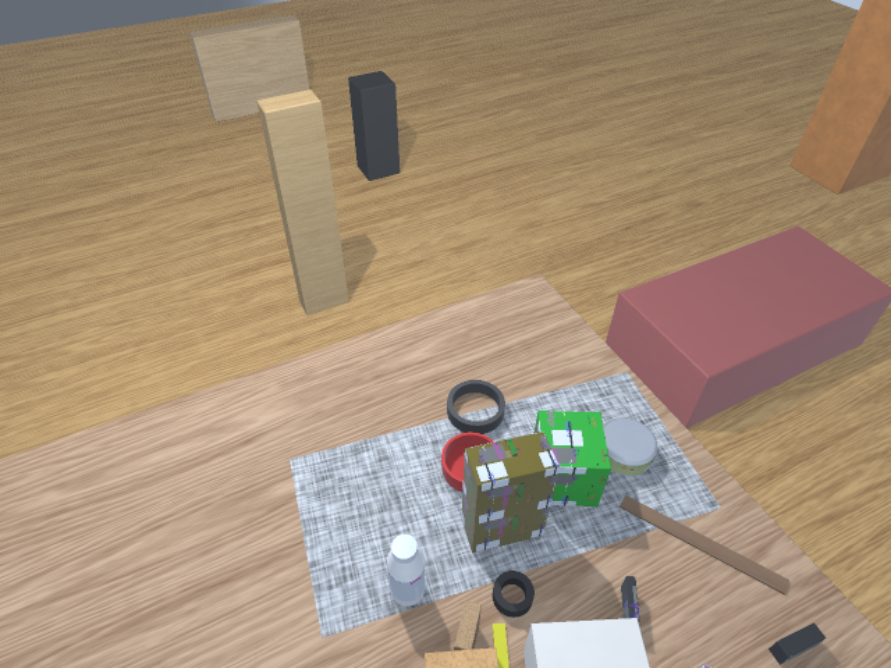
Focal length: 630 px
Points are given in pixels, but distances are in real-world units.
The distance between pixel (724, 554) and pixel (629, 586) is 15.9 cm.
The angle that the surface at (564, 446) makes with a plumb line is 90 degrees.
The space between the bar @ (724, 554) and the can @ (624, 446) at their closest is 3.2 cm.
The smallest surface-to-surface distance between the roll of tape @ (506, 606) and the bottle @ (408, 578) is 8.7 cm.
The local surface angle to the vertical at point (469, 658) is 90 degrees.
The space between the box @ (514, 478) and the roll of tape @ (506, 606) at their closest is 4.2 cm.
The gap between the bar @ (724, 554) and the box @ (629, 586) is 10.1 cm.
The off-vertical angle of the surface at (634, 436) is 90 degrees.
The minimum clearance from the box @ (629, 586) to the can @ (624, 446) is 16.7 cm.
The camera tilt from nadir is 44 degrees.
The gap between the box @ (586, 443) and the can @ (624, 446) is 1.0 cm.
